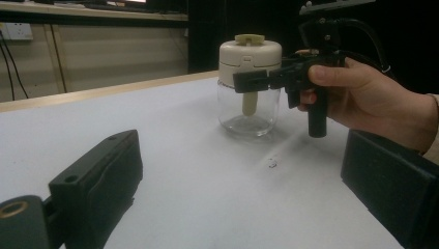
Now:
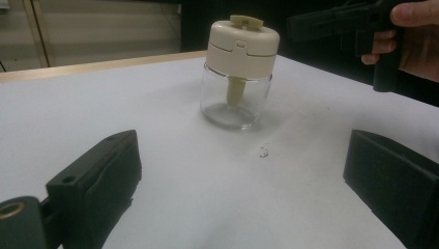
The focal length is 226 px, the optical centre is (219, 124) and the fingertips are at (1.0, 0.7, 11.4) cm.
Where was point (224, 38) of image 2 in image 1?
[232, 56]
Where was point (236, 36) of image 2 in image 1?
[242, 52]
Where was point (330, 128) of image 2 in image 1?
[335, 138]
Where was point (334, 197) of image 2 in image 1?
[339, 202]
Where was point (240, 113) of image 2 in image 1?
[256, 122]
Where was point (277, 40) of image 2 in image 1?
[280, 50]
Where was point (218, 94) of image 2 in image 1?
[234, 107]
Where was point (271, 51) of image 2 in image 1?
[275, 60]
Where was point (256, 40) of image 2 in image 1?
[260, 53]
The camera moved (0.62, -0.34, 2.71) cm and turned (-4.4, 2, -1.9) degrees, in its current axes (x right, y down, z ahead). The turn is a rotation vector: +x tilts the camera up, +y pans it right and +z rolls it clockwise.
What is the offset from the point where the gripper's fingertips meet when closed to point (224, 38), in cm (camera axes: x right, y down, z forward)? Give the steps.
Match in image 1: (232, 56)
Lens distortion: small
Without the rotation = (232, 56) rotated by (4.4, -2, 1.9) degrees = (227, 37)
Shift in x = 227 - 224 = 3 px, too small to triangulate
Estimated depth ~ 23.0 cm
Right of the camera = (x - centre x) * depth / focal length = (224 - 219) * 23.0 / 226 = 0.5 cm
Down from the camera = (y - centre y) * depth / focal length = (38 - 124) * 23.0 / 226 = -8.8 cm
From the fingertips = (right, down, depth) - fingertips = (0.5, -8.8, 23.0) - (1.0, 0.7, 11.4) = (-0.5, -9.5, 11.6) cm
Between the fingers? no
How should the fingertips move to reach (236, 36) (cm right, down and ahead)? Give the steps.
Match in image 1: (242, 52)
Lens distortion: small
Without the rotation = (242, 52) rotated by (4.4, -2, 1.9) degrees = (237, 33)
Shift in y = 33 - 36 = -3 px, too small to triangulate
Estimated depth ~ 22.5 cm
Right of the camera = (x - centre x) * depth / focal length = (236 - 219) * 22.5 / 226 = 1.7 cm
Down from the camera = (y - centre y) * depth / focal length = (36 - 124) * 22.5 / 226 = -8.8 cm
From the fingertips = (right, down, depth) - fingertips = (1.7, -8.8, 22.5) - (1.0, 0.7, 11.4) = (0.7, -9.5, 11.1) cm
Between the fingers? no
